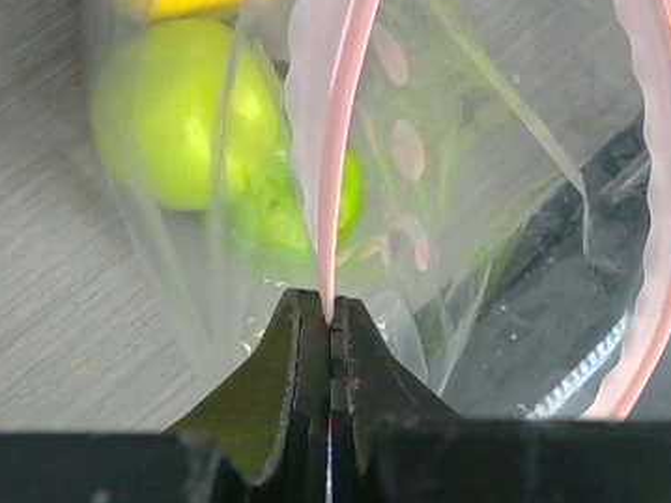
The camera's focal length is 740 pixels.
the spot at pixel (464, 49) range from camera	48.5cm
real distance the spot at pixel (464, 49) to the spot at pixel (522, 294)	19.3cm
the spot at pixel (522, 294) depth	56.3cm
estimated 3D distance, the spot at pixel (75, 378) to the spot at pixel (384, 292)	20.3cm
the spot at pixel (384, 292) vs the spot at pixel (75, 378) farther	the spot at pixel (384, 292)
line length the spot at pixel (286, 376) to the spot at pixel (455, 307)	44.8cm
